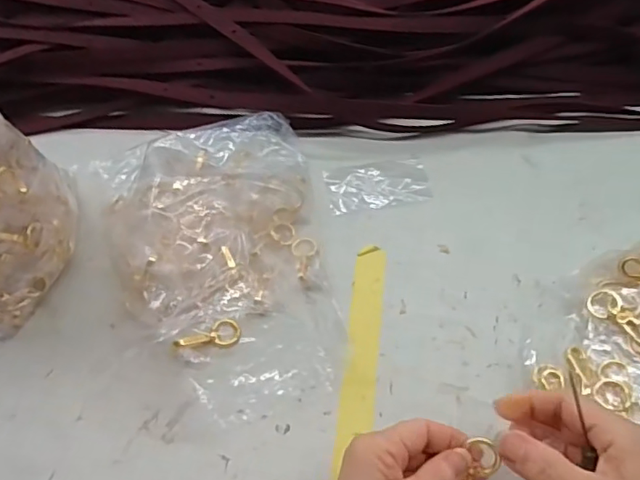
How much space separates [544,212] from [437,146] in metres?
0.113

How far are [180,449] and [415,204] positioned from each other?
0.883 ft

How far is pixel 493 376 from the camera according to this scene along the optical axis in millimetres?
376

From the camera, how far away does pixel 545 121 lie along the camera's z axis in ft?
1.676

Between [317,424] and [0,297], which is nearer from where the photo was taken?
[317,424]

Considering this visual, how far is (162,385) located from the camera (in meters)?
0.387

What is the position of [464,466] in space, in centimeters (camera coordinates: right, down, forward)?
(8.1, 12.8, 30.3)

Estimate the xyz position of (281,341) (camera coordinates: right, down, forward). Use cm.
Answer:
(-2.9, 7.7, 40.4)

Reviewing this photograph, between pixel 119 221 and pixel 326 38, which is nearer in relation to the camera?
pixel 119 221

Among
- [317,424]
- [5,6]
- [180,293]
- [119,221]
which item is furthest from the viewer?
[5,6]

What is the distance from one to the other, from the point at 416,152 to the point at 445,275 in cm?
13.5

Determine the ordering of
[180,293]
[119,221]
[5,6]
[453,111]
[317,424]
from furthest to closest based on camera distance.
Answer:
[5,6] > [453,111] > [119,221] > [180,293] > [317,424]

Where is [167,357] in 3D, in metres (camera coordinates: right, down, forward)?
(-0.111, 0.086, 0.394)

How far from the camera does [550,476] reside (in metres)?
0.262

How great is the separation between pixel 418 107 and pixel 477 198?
12.2 centimetres

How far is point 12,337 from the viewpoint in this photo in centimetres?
42.4

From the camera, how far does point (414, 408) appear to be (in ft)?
1.214

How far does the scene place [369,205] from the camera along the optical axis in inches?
18.64

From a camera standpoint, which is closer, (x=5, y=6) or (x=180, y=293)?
(x=180, y=293)

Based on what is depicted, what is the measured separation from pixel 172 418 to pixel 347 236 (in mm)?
196

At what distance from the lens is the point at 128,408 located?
14.99 inches

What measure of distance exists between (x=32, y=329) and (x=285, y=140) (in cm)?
26.7

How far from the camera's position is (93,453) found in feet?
1.199
